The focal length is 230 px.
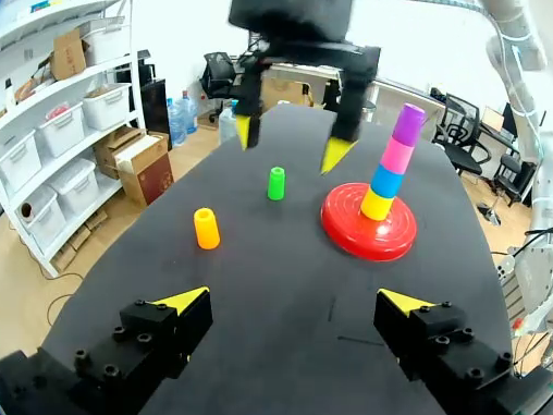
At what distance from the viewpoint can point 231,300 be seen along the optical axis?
264 millimetres

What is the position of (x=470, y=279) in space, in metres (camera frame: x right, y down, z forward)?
(0.335, 0.128, 0.279)

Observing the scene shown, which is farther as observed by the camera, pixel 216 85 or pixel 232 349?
pixel 216 85

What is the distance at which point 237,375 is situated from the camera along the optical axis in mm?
192

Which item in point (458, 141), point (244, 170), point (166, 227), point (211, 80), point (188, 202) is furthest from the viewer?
point (211, 80)

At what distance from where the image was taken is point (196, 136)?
2405 mm

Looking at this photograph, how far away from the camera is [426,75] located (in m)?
1.92

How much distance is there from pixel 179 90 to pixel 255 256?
2.73m

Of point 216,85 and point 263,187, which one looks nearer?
point 263,187

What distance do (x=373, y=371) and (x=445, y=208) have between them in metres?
0.42

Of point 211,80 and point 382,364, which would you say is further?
point 211,80

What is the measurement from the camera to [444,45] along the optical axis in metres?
1.56

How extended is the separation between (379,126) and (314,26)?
82.4cm

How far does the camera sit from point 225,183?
17.62 inches

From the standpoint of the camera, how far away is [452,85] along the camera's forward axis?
71.23 inches

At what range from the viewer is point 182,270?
290 millimetres

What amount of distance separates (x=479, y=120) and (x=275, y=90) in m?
2.28

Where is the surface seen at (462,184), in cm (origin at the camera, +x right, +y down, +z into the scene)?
(56.9, -7.4, 53.7)

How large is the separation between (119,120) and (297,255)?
1.54 metres

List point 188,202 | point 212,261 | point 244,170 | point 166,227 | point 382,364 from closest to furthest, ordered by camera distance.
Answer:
point 382,364 < point 212,261 < point 166,227 < point 188,202 < point 244,170

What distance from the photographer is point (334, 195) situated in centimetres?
39.5

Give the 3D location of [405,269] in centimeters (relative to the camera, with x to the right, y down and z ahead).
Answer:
(19.7, 9.7, 30.5)

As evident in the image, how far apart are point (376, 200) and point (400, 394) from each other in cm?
27.9
